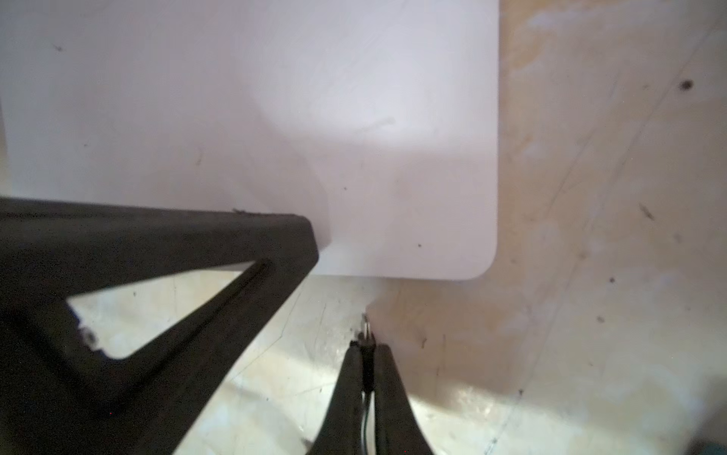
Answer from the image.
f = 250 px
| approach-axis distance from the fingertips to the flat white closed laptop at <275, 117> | 1.1 inches |
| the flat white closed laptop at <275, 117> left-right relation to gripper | left |
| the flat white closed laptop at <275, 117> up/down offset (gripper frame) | up by 3.1 inches |
